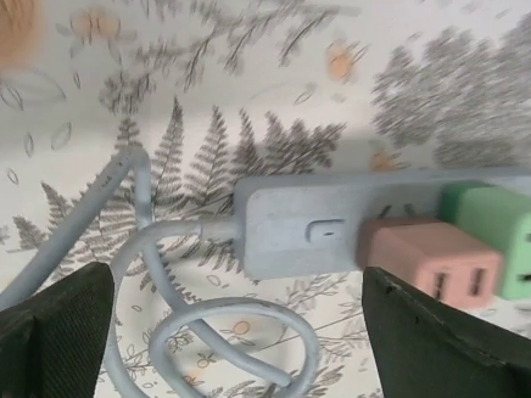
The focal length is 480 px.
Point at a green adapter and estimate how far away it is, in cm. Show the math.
Pixel: (504, 237)
Endpoints: (505, 189), (505, 298)
Size in pixels = 298 - 189 = 109 px
Real size ≈ 4.7 cm
Depth = focal length × real size / size in pixels = 480 × 4.7 / 109 = 20.7 cm
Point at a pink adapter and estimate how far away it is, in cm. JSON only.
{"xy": [432, 262], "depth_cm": 18.1}
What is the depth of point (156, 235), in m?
0.208
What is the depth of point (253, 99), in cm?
21.8
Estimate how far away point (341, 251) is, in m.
0.223
